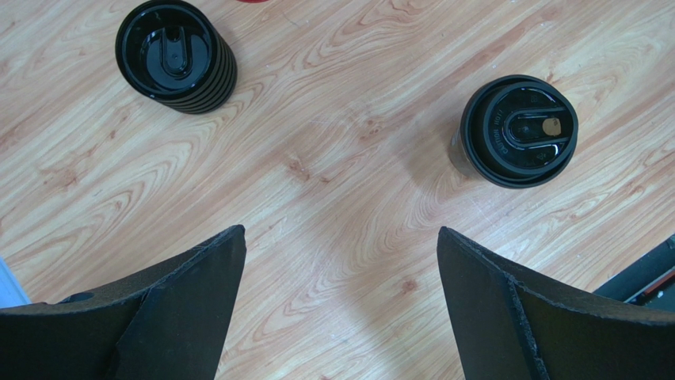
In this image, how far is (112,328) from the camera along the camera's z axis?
0.206 ft

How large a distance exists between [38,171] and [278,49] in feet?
0.98

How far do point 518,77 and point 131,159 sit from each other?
1.273ft

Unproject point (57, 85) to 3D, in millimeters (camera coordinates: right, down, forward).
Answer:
(-319, -120, 378)

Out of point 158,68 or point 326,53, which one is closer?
point 158,68

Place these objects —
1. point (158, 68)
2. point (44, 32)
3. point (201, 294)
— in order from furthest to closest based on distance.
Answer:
point (44, 32) → point (158, 68) → point (201, 294)

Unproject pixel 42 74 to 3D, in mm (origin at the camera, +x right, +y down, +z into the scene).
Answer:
(-337, -134, 379)

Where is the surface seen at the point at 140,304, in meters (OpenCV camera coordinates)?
(-0.043, 0.024, 0.072)

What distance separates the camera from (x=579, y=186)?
0.36 meters

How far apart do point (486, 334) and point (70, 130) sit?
45.6 cm

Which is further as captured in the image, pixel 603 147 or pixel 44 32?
pixel 44 32

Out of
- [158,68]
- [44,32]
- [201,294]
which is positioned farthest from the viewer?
[44,32]

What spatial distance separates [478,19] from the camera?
0.37 meters

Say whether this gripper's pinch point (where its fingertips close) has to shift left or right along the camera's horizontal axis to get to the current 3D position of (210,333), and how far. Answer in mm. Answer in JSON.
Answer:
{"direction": "left", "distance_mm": 41}

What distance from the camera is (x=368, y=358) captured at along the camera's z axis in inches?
14.03

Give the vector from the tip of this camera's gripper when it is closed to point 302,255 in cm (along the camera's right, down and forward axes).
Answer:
(-4.2, 4.7, 21.3)

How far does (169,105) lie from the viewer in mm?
324

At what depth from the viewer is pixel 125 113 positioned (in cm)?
37.4

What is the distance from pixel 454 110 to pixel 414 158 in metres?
0.07

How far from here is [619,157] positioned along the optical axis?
356 millimetres

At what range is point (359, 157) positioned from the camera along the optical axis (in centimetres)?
36.5

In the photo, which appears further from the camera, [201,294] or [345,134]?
[345,134]

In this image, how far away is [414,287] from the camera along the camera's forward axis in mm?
358

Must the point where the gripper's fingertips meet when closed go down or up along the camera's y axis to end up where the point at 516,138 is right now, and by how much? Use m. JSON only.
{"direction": "up", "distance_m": 0.059}

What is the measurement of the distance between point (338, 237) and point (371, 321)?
9.4 centimetres

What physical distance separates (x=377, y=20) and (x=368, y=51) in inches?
1.41

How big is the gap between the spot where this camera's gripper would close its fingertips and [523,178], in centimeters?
18.0
